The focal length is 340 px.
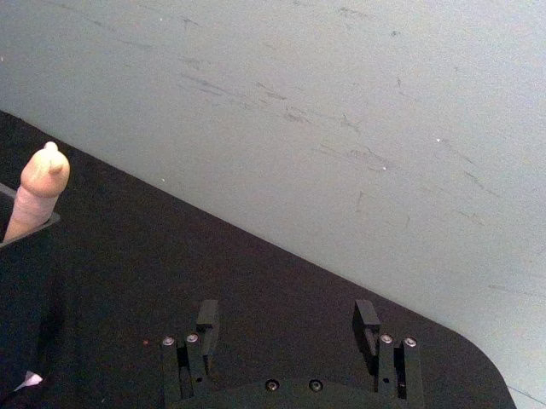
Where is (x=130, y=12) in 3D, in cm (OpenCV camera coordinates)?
(-17.0, -23.4, 40.3)

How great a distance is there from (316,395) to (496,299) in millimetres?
398

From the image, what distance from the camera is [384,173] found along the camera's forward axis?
0.385 metres

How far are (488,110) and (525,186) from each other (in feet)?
0.296

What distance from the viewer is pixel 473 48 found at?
32.0 centimetres

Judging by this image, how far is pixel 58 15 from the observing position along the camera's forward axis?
0.430m

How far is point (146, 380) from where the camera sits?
0.819ft

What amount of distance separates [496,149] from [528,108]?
45 mm

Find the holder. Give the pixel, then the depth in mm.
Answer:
[21,281], 157 mm

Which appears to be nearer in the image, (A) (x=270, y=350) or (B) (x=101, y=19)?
(A) (x=270, y=350)

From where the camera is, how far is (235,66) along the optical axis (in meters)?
0.391

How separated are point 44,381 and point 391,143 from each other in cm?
37.2

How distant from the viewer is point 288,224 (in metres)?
0.441

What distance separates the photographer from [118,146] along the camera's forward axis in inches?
18.71

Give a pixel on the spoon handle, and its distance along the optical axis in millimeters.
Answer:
[37, 192], 144 millimeters

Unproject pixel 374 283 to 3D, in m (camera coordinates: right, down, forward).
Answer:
(0.135, 0.103, 0.437)

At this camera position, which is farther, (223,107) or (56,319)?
(223,107)

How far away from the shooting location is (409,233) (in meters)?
0.401
